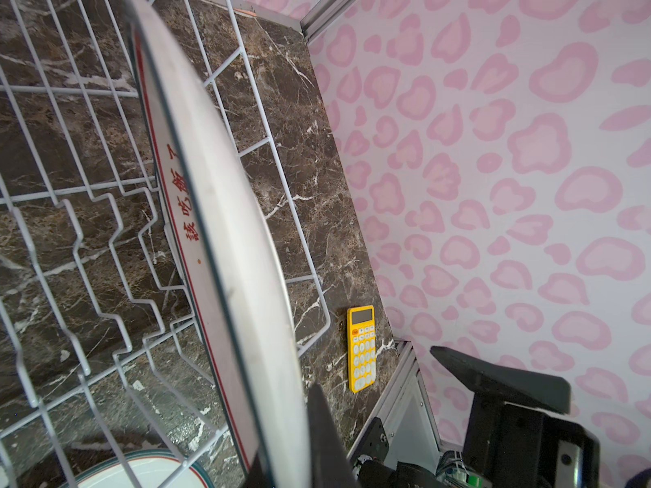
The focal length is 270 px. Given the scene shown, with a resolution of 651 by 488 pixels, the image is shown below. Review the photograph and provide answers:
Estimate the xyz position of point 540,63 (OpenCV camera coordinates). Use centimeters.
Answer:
(32.3, -25.7, 45.2)

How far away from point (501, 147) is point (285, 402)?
576 millimetres

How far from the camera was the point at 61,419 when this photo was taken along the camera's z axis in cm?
20.4

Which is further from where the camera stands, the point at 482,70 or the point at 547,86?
the point at 482,70

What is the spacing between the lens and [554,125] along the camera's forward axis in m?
0.47

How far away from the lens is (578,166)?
470mm

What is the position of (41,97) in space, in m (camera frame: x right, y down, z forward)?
(-0.257, -0.124, 0.220)

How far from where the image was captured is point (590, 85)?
0.43 m

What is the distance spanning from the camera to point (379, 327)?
0.61 meters

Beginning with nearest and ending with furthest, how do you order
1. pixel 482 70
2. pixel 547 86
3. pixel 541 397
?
1. pixel 541 397
2. pixel 547 86
3. pixel 482 70

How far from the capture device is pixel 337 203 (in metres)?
0.56

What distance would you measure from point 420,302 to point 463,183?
27.3cm

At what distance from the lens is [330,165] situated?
21.96 inches

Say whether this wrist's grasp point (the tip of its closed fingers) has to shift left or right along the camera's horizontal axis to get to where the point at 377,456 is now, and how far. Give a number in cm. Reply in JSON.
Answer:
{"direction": "right", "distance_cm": 10.4}

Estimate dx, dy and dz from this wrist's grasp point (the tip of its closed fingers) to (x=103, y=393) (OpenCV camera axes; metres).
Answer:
(-0.191, 0.076, 0.135)

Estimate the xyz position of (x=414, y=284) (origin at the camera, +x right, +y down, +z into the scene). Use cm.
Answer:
(20.6, 9.0, 67.6)

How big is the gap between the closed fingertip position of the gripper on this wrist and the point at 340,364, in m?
0.43

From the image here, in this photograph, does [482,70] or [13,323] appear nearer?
[13,323]

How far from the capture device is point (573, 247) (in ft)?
1.66

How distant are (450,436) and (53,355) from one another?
0.86m

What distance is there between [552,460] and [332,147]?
51.0 cm

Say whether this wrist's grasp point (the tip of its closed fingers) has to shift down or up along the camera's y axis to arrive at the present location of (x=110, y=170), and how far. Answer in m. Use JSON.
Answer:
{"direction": "up", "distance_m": 0.120}

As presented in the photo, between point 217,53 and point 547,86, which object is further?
point 547,86

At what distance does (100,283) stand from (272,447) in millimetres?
267

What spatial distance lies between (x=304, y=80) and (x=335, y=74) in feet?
0.40

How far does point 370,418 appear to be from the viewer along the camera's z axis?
54.0cm

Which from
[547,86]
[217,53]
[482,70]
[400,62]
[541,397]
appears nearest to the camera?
[541,397]
